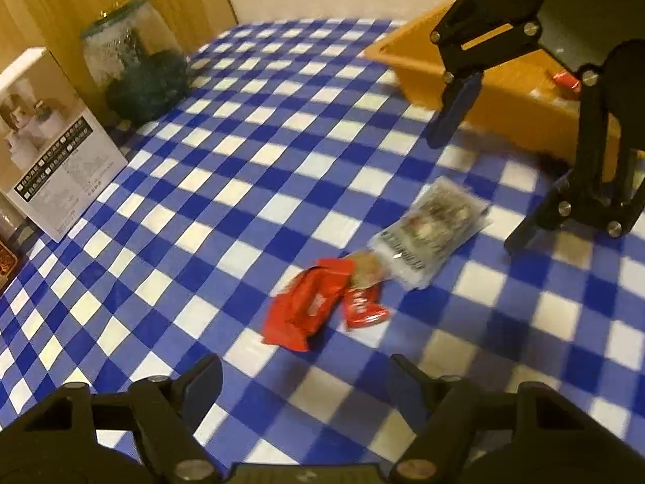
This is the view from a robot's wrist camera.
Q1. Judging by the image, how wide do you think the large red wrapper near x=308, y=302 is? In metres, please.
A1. 0.033 metres

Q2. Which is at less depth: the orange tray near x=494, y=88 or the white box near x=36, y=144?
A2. the orange tray

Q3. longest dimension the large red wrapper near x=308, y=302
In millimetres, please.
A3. 68 millimetres

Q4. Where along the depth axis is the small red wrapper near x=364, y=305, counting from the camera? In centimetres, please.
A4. 22.3 centimetres

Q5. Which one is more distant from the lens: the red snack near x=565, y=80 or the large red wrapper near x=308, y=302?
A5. the red snack

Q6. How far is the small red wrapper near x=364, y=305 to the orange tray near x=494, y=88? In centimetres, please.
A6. 19.4 centimetres

